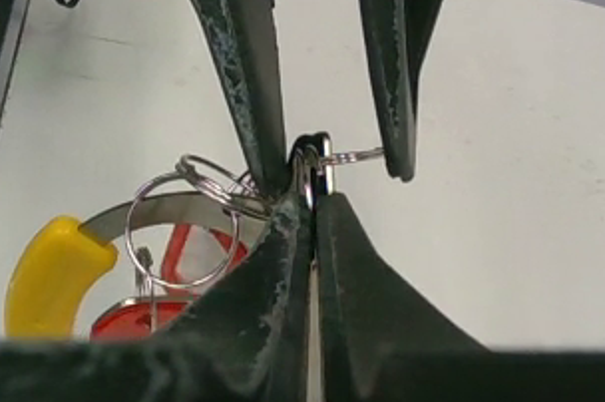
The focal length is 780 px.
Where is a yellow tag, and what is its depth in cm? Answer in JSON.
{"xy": [62, 263], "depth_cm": 17.0}
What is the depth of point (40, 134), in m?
0.489
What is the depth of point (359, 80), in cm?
63.3
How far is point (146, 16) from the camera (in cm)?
59.4
